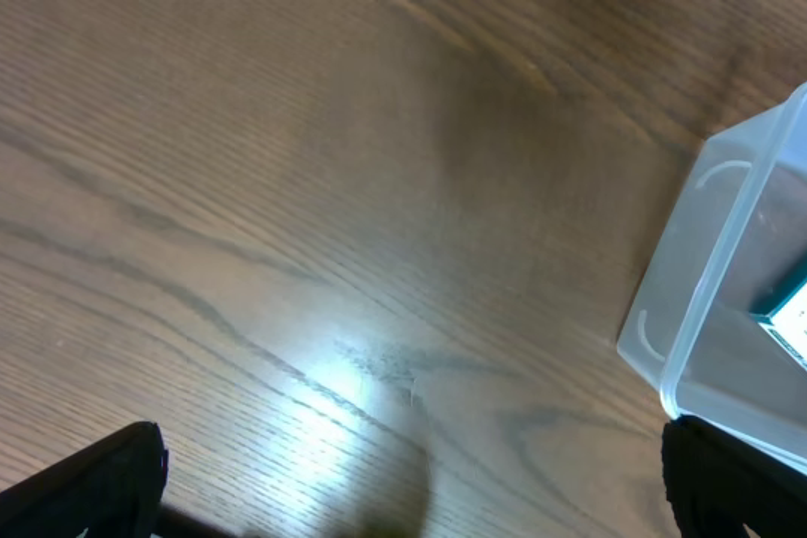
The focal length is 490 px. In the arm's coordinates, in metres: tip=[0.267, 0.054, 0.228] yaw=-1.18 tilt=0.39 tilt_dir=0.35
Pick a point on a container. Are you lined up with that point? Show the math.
Container: at (800, 169)
Spot straight below the gripper: (423, 297)
Error right in the picture: about 0.254 m
Error up in the picture: about 0.089 m
Picture right, in the arm's axes = (cos(yaw), sin(yaw)) = (cos(-1.18), sin(-1.18)) = (0.381, -0.925)
Picture up, in the arm's axes = (-sin(yaw), cos(yaw)) = (0.925, 0.381)
Move = error right * picture right + error up * picture up = 0.254 * (0.381, -0.925) + 0.089 * (0.925, 0.381) = (0.179, -0.201) m
New position = tip + move = (0.267, 0.054) + (0.179, -0.201) = (0.446, -0.147) m
Length of the move = sqrt(0.179^2 + (-0.201)^2) = 0.269 m
Lined up (within 0.02 m)? 0.269 >= 0.02, so no
